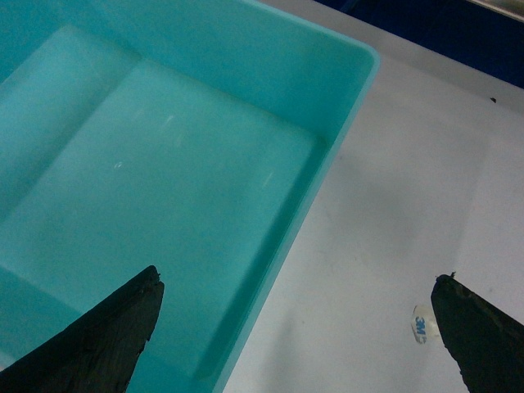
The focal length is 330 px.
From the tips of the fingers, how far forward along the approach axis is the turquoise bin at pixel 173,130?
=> 208 millimeters.
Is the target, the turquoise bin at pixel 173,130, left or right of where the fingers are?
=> Left.
